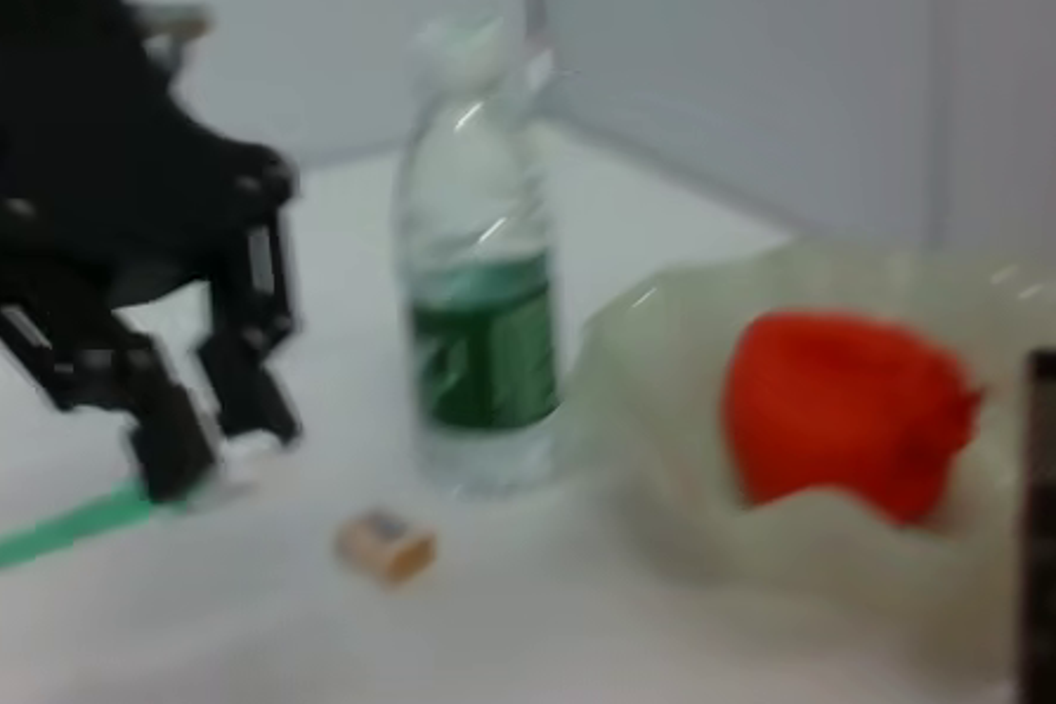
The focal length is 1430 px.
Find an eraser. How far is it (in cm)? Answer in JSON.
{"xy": [388, 549], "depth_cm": 51.0}
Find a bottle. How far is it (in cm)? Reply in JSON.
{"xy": [473, 213], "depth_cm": 52.2}
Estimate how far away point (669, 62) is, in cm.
87.4
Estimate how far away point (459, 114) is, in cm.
52.1
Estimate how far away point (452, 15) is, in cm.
100.7
